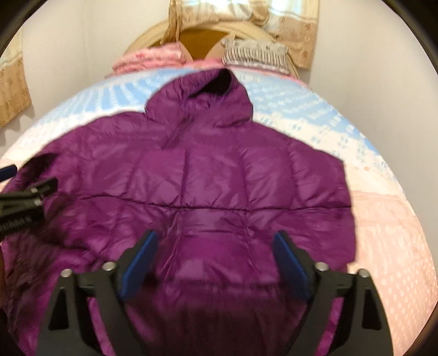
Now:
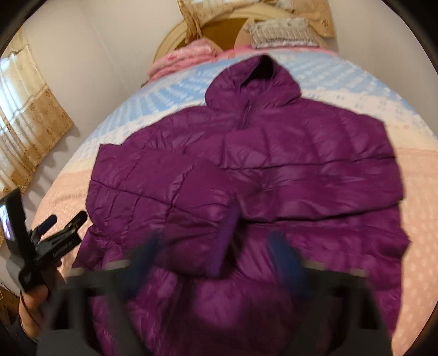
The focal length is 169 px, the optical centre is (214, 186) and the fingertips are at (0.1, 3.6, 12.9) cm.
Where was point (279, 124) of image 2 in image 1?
[210, 149]
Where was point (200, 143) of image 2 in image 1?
[117, 158]
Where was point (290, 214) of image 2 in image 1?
[190, 276]
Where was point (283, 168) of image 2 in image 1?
[197, 212]
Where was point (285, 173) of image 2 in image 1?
[197, 219]
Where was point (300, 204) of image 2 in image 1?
[206, 266]
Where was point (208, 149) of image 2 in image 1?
[120, 168]
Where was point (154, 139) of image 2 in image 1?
[78, 142]
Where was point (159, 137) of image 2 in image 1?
[82, 142]
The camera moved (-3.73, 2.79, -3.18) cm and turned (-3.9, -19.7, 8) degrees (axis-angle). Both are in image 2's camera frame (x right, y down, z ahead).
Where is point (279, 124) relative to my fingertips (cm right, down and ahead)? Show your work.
In image 1: (210, 149)
Lens distortion: too large to triangulate
Estimated depth ~ 21.8 cm
Right of the camera ~ 9.3 cm
Down from the camera ~ -9.0 cm
Offset = (right, down, depth) - fingertips = (9.3, -9.0, 21.8) - (0.1, 3.6, 12.9) = (9.2, -12.6, 8.9) cm
Between the fingers? no
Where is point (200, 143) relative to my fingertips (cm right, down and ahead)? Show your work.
In image 1: (117, 158)
Lens distortion: too large to triangulate
Estimated depth ~ 23.7 cm
Right of the camera ~ -2.0 cm
Down from the camera ~ -6.2 cm
Offset = (right, down, depth) - fingertips = (-2.0, -6.2, 23.7) - (0.1, 3.6, 12.9) = (-2.1, -9.8, 10.8) cm
Between the fingers? no
